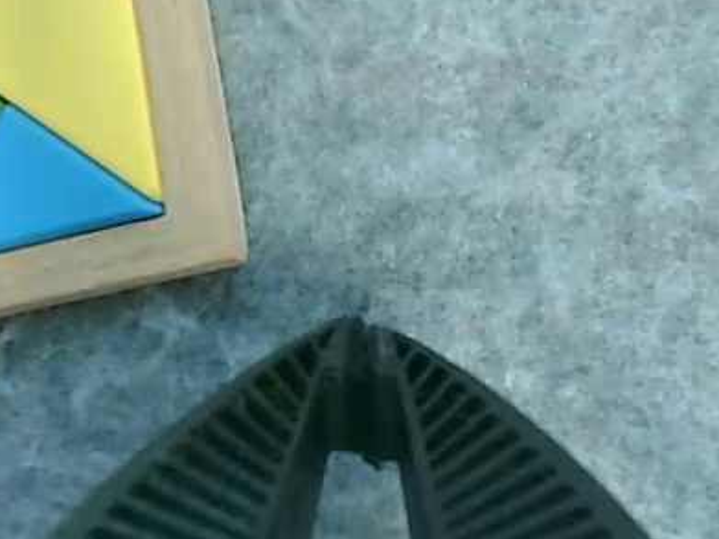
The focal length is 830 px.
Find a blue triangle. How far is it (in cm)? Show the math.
Location: (26, 190)
Endpoints: (0, 112), (30, 243)
Apparent size = √((30 - 0)² + (243 - 112)²) = 134 px
Real size ≈ 2.3 cm
Distance = focal length × real size / apparent size = 830 × 2.3 / 134 = 14.2 cm
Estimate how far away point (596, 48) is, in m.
0.14
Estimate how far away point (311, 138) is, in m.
0.14
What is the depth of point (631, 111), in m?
0.13
